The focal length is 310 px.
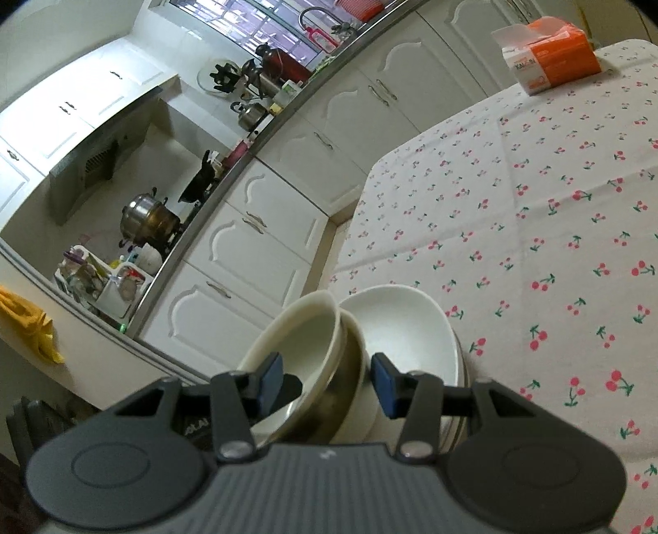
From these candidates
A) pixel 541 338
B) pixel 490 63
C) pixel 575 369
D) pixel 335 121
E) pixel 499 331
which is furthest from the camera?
pixel 335 121

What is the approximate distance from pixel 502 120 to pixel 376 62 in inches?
38.58

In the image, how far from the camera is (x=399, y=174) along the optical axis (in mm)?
417

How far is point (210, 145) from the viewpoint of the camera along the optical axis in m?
1.685

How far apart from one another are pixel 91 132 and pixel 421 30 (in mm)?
1500

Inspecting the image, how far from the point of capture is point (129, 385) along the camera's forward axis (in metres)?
0.670

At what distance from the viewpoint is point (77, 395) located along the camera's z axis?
56.6 cm

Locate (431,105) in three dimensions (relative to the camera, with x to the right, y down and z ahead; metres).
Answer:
(0.431, -0.759, 1.070)

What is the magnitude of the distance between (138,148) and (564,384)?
2.081 m

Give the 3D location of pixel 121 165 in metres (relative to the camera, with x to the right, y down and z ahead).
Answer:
(-1.203, -0.708, 1.386)

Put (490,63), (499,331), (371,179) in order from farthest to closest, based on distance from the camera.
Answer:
(490,63)
(371,179)
(499,331)

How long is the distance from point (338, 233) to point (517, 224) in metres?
1.538

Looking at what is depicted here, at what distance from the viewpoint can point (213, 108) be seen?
1.618 meters

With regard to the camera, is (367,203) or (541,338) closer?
(541,338)

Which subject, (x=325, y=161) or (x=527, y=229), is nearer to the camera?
(x=527, y=229)

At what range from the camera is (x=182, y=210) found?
1513mm

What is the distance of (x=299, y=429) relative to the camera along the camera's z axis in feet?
0.402

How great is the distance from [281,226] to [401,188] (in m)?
1.177

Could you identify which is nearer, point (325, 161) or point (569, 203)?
point (569, 203)

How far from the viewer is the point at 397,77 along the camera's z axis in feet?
3.309

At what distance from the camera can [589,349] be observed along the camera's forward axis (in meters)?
0.122

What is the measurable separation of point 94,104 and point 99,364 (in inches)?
52.60

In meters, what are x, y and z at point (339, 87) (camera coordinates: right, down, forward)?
(0.047, -0.853, 1.113)
